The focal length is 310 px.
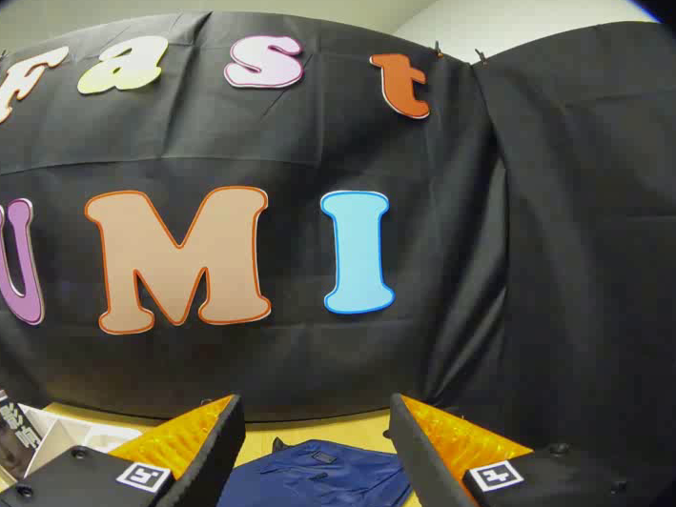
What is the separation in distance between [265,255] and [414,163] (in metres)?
0.440

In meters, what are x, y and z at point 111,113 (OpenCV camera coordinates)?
(-0.509, -0.376, 0.486)

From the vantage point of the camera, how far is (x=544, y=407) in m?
0.612

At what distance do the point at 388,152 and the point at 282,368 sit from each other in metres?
0.616

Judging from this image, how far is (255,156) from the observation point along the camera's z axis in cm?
59.3

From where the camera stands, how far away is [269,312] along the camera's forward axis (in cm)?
61.0

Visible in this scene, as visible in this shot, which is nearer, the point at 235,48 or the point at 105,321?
the point at 105,321

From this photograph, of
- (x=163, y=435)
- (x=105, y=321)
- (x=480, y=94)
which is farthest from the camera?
(x=480, y=94)

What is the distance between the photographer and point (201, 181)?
0.555m

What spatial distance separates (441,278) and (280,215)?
0.419 m

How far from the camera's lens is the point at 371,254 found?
26.87 inches

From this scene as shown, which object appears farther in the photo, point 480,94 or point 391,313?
point 480,94

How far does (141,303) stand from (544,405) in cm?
104.7

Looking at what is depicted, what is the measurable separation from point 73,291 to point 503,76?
1.291 m

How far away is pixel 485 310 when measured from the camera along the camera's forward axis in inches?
29.70

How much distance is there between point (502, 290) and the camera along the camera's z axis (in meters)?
0.771

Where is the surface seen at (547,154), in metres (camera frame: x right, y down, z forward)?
(0.553, -0.301, 0.629)

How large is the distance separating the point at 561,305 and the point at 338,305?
57.0 cm

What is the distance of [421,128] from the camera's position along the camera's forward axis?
0.729 metres

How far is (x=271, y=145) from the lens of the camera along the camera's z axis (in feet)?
1.984

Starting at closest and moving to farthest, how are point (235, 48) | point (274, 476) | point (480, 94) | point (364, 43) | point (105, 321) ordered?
point (274, 476) < point (105, 321) < point (235, 48) < point (364, 43) < point (480, 94)

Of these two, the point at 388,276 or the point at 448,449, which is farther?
the point at 388,276

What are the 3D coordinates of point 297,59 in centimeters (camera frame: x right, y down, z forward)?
(-9.1, -55.1, 61.5)
